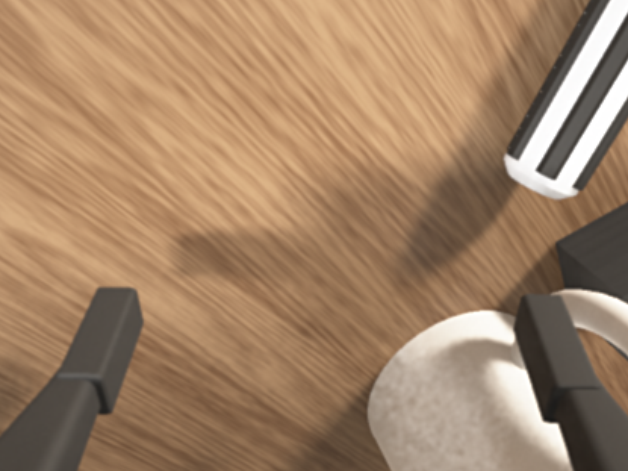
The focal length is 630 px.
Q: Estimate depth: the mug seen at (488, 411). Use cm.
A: Roughly 17.5 centimeters from the viewpoint.
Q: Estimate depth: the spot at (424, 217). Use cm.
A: Roughly 18.2 centimeters from the viewpoint.
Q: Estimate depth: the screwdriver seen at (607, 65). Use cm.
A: Roughly 15.0 centimeters from the viewpoint.
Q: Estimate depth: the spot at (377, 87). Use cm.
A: Roughly 15.7 centimeters from the viewpoint.
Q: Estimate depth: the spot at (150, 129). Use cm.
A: Roughly 14.5 centimeters from the viewpoint.
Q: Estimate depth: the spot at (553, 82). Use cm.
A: Roughly 15.9 centimeters from the viewpoint.
